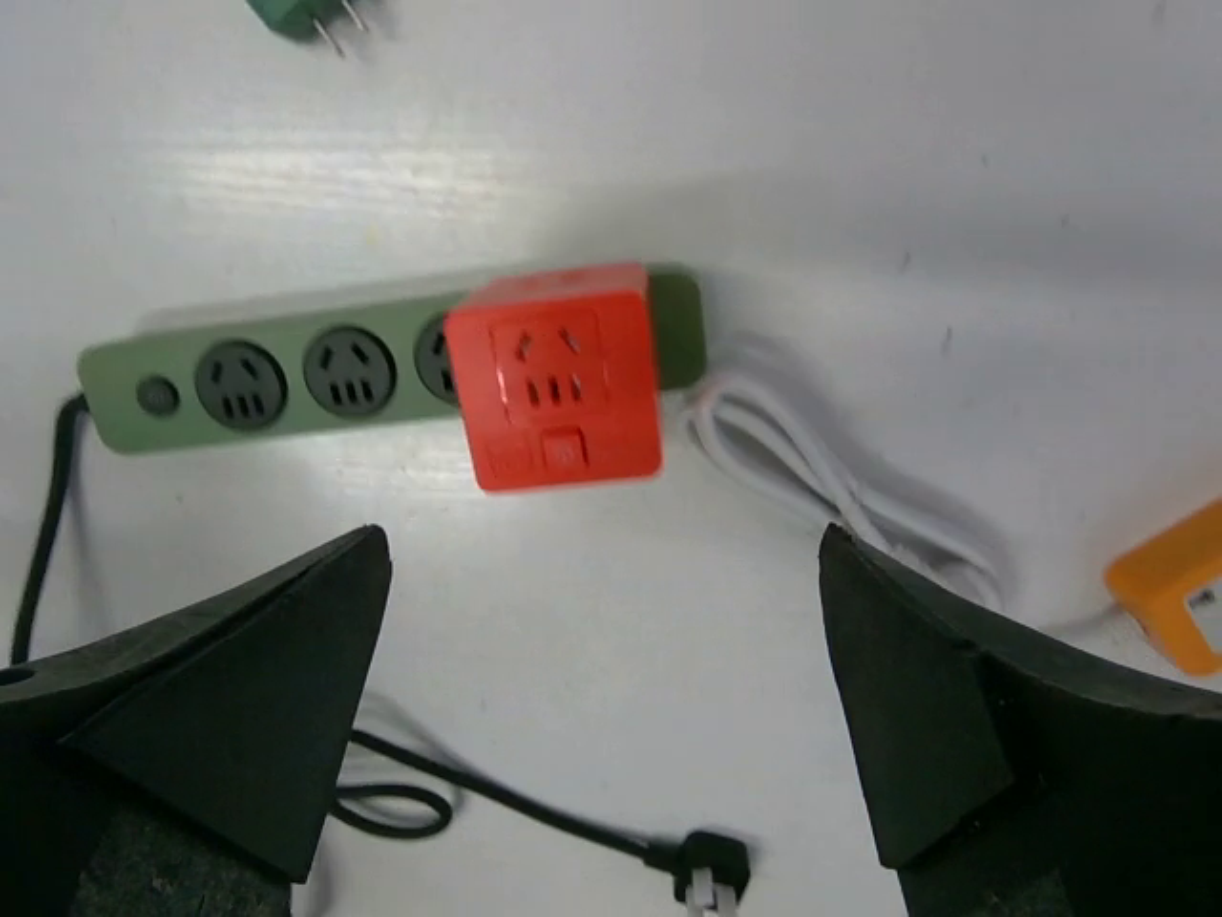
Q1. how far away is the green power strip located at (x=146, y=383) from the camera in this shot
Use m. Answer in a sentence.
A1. From the viewpoint of this photo, the green power strip located at (x=146, y=383) is 0.293 m away.

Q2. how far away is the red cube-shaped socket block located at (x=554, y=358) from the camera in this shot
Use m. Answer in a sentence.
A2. From the viewpoint of this photo, the red cube-shaped socket block located at (x=554, y=358) is 0.218 m away.

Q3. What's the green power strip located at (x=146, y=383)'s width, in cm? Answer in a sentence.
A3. The green power strip located at (x=146, y=383) has a width of 4.5 cm.

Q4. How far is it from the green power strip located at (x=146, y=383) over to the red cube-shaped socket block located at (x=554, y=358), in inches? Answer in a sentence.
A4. In the real scene, the green power strip located at (x=146, y=383) and the red cube-shaped socket block located at (x=554, y=358) are separated by 7.3 in, point to point.

